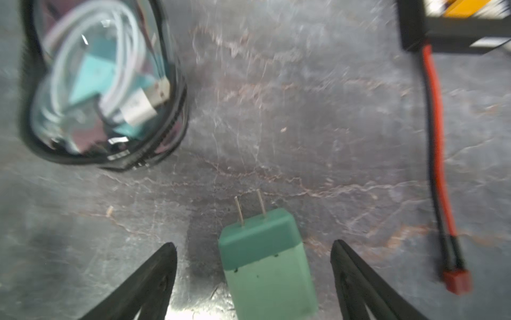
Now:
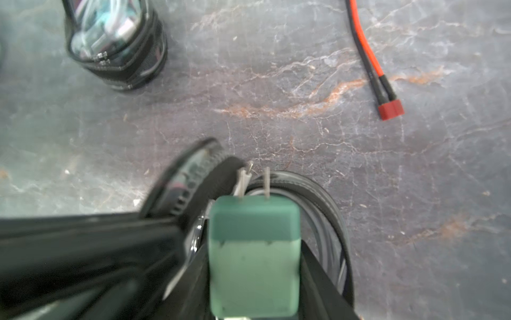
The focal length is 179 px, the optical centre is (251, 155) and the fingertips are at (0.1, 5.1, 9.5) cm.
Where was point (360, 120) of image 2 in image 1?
[420, 279]
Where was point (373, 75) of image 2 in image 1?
[444, 233]
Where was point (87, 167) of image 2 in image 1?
[36, 283]
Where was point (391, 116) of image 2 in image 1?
[460, 291]
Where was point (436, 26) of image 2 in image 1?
[504, 179]
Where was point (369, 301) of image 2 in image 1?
out of view
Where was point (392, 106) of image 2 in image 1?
[462, 280]
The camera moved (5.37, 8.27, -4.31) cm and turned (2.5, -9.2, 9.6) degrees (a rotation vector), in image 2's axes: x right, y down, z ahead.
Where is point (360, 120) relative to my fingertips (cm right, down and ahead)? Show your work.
Same point in image 1: (420, 279)
Lens distortion: small
With the camera's turn undone = (420, 279) rotated by (-2.5, 9.2, -9.6) degrees = (518, 279)
Parallax in y = 279 - 120 = 159 px
Pixels from centre = 279 - 155 = 124 px
Depth = (focal length * move down - pixels from centre * move ahead) / parallax = (179 * 8.27 - 124 * (-4.31)) / 159 = (1480.33 - (-534.44)) / 159 = 2014.77 / 159 = 12.7 cm
Right of the camera: about 7.8 cm
Down from the camera: about -2.3 cm
Offset = (right, down, depth) - fingertips = (7.8, -2.3, 12.7) - (0.1, 5.1, 9.5) = (7.7, -7.4, 3.2) cm
Would closing now pinch that exact spot? no
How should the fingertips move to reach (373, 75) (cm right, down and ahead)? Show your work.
Same point in image 1: (444, 233)
Lens distortion: small
With the camera's turn undone = (444, 233) rotated by (-2.5, 9.2, -9.6) degrees = (540, 217)
Parallax in x = 540 - 373 = 167 px
Pixels from centre = 540 - 251 = 289 px
Depth = (focal length * move right - pixels from centre * move ahead) / parallax = (179 * 5.37 - 289 * (-4.31)) / 167 = (961.23 - (-1245.59)) / 167 = 2206.82 / 167 = 13.2 cm
Right of the camera: about 9.1 cm
Down from the camera: about -5.4 cm
Offset = (right, down, depth) - fingertips = (9.1, -5.4, 13.2) - (0.1, 5.1, 9.5) = (9.0, -10.5, 3.7) cm
Would closing now pinch that exact spot? no
